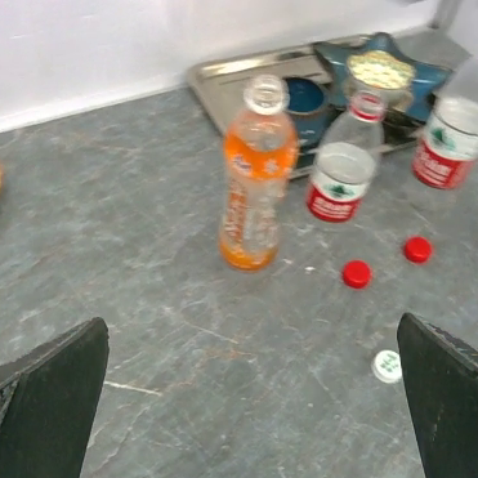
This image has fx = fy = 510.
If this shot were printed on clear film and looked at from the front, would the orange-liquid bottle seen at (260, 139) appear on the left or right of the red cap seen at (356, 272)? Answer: Left.
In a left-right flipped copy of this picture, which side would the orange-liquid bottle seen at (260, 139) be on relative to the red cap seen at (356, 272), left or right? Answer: Right.
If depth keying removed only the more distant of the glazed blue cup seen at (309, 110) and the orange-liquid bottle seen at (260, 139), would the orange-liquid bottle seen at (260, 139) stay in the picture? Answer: Yes.
